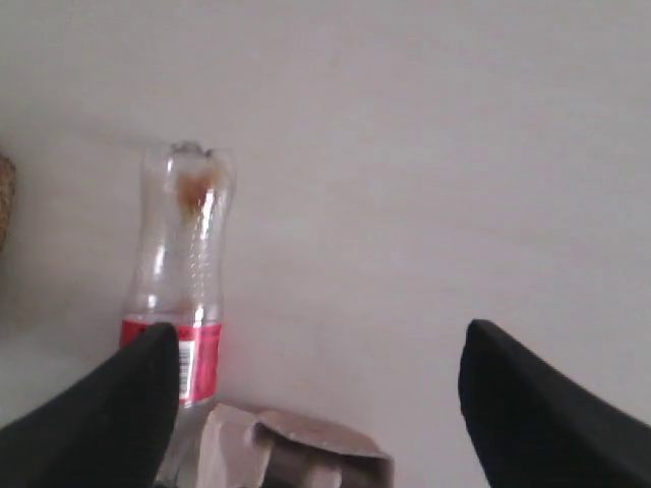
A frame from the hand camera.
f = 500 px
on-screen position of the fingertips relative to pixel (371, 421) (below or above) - above
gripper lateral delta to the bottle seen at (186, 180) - 0.097 m left
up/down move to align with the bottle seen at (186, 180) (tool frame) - 0.026 m down
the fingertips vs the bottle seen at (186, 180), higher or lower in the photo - lower
